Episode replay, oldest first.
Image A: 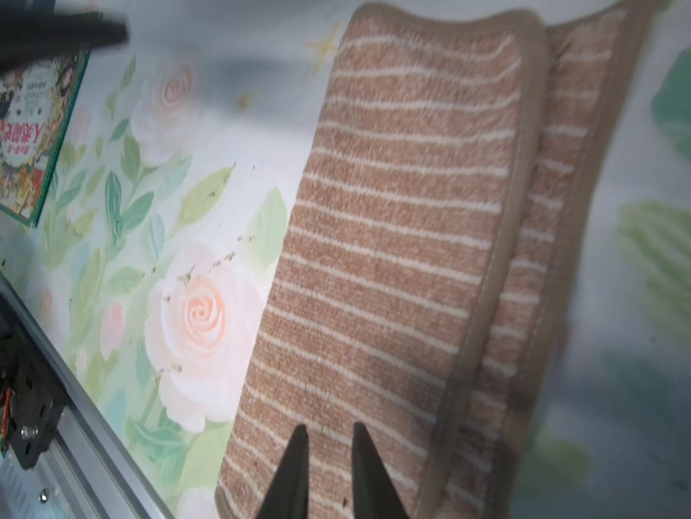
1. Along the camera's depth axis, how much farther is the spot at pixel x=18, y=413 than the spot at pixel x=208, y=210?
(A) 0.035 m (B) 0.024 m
A
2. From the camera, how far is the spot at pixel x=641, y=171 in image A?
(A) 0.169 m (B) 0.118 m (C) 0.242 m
B
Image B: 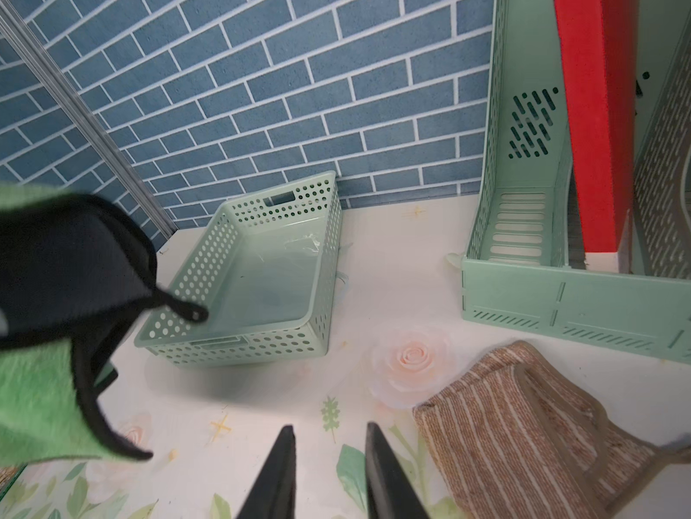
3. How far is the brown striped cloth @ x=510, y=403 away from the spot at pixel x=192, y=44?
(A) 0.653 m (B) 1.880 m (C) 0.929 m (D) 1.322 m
A
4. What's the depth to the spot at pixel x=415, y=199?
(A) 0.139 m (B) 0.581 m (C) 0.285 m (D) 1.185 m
B
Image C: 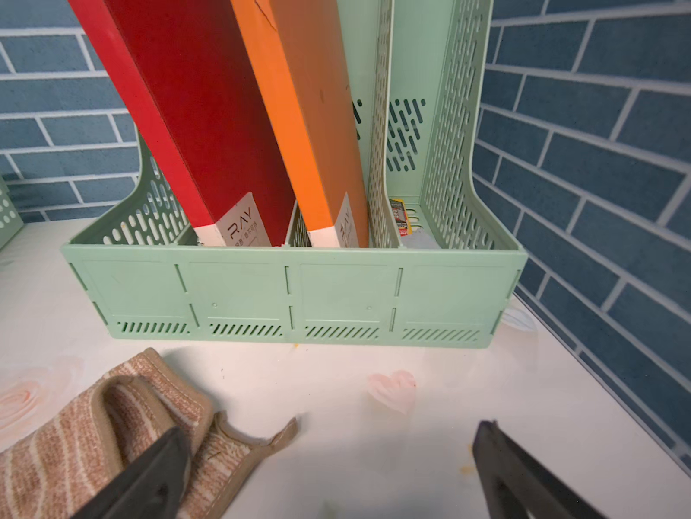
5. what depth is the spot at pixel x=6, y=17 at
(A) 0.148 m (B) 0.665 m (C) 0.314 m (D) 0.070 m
C
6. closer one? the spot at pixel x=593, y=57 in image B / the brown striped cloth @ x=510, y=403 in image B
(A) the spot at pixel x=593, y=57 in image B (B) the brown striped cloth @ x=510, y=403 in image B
A
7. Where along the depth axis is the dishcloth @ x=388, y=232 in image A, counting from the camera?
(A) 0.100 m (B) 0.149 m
B
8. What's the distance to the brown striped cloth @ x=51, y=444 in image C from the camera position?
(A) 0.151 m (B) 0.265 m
A
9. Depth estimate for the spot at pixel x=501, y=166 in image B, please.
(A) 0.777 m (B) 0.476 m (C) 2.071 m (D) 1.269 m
B
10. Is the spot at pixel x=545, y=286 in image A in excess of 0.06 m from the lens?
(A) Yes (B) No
A
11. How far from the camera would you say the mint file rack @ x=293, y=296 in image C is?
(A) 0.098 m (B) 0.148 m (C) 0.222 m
C
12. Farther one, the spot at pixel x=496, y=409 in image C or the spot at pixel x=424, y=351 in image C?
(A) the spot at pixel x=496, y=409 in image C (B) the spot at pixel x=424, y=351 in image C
B
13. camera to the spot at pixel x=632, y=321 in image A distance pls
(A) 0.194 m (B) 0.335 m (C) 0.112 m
C
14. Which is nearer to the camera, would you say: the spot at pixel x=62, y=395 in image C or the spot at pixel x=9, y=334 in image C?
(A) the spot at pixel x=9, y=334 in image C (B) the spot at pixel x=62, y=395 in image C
B
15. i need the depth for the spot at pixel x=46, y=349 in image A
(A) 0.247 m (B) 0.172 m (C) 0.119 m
A
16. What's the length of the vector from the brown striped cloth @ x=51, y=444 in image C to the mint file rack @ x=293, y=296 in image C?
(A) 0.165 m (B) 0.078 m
A
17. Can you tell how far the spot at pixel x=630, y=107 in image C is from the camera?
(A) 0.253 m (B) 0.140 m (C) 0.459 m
A
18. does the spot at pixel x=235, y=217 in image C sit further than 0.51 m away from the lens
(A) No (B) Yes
A
